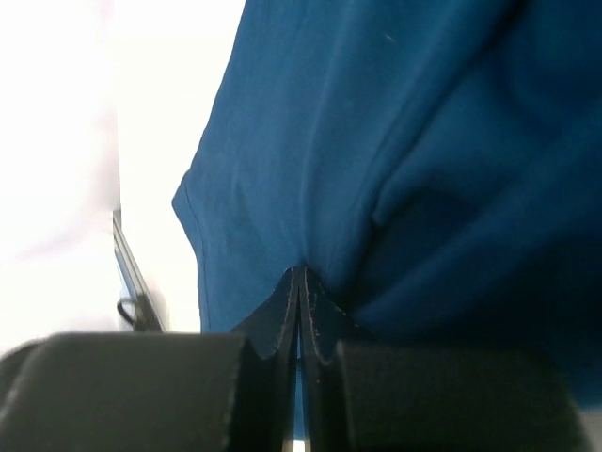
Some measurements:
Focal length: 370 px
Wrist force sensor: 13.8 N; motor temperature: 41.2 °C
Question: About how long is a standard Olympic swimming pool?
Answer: A standard Olympic swimming pool is 50 metres long.

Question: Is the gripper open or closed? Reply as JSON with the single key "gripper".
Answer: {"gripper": "closed"}

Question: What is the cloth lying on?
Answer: The cloth is lying on a white surface.

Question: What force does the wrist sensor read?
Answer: 13.8 N

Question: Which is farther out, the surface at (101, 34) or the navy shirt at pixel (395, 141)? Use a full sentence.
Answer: Ranking the surface at (101, 34) and the navy shirt at pixel (395, 141) by depth, the farther comes out as the surface at (101, 34).

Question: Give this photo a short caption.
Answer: Robot gripper over rumpled blue fabric

